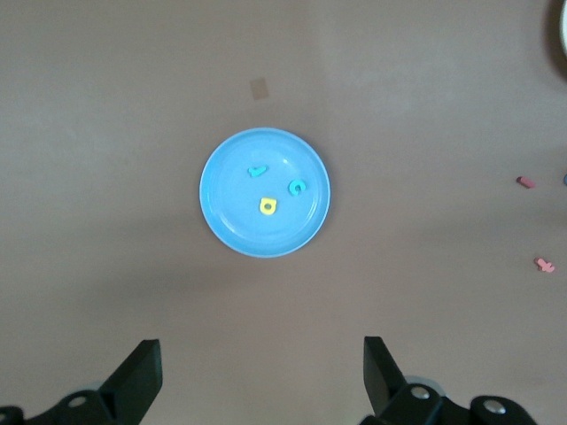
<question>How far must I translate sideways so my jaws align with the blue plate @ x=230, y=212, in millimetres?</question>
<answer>78 mm left</answer>
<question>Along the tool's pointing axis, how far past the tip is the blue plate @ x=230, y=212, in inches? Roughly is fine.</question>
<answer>15 in</answer>
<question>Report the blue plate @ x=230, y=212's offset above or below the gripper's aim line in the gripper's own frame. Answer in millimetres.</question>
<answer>34 mm up</answer>
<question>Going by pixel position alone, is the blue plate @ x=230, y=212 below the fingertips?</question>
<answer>no</answer>
